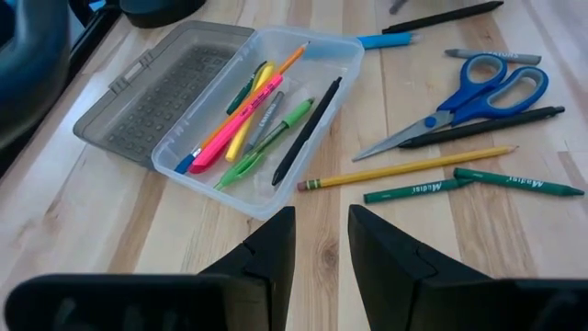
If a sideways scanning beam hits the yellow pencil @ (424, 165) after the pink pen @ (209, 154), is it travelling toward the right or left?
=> right
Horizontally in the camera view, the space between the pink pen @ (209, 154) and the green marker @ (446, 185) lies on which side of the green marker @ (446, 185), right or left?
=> left
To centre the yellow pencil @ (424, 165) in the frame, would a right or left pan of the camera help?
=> right
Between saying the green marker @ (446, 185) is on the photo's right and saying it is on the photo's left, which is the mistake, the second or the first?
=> the second
